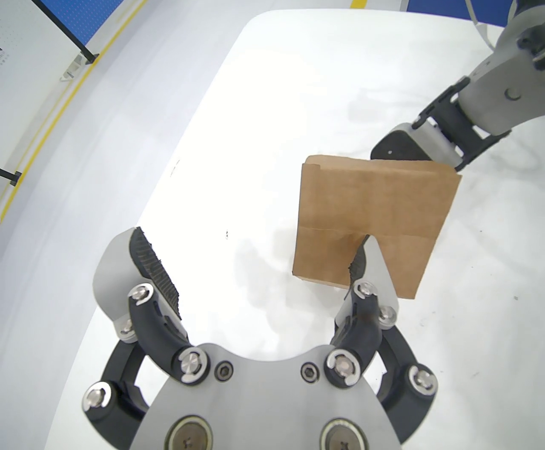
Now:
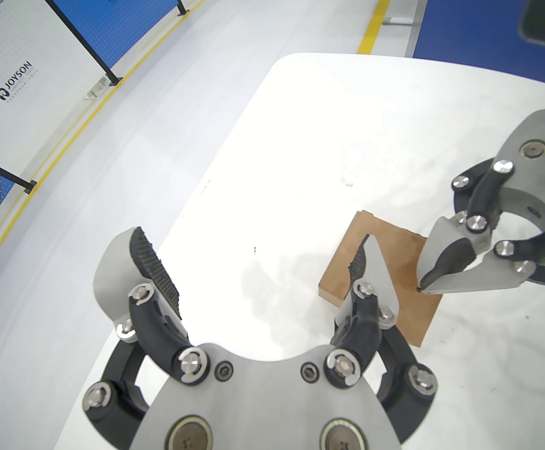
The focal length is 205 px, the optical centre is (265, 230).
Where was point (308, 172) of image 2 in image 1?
[283, 143]
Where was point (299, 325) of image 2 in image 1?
[274, 308]
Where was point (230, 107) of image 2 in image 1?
[213, 78]
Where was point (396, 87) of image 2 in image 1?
[381, 42]
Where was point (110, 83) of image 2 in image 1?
[87, 61]
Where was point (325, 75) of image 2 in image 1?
[303, 32]
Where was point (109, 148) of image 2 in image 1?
[90, 131]
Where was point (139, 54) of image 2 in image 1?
[115, 27]
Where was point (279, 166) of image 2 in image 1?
[252, 139]
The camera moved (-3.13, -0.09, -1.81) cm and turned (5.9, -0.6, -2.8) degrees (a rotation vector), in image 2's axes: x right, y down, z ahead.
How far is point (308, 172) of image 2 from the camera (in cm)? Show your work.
Match in image 1: (283, 143)
Lens distortion: small
Corrected for the turn = (283, 143) rotated by (-5.9, 0.6, 2.8) degrees = (288, 168)
Disparity in x = 288 - 308 = -20 px
Pixels from centre = 288 - 265 = 23 px
Depth = (focal length · move right - pixels from centre · move ahead) / disparity = (205 · (-3.13) - 23 · (-1.81)) / (-20) = (-641.65 - (-41.63)) / (-20) = -600.02 / (-20) = 30.0 cm
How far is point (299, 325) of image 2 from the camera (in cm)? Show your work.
Match in image 1: (274, 308)
Lens distortion: small
Corrected for the turn = (274, 308) rotated by (-5.9, 0.6, 2.8) degrees = (272, 334)
Disparity in x = 272 - 299 = -27 px
Pixels from centre = 272 - 265 = 7 px
Depth = (focal length · move right - pixels from centre · move ahead) / disparity = (205 · (-3.13) - 7 · (-1.81)) / (-27) = (-641.65 - (-12.67)) / (-27) = -628.98 / (-27) = 23.3 cm
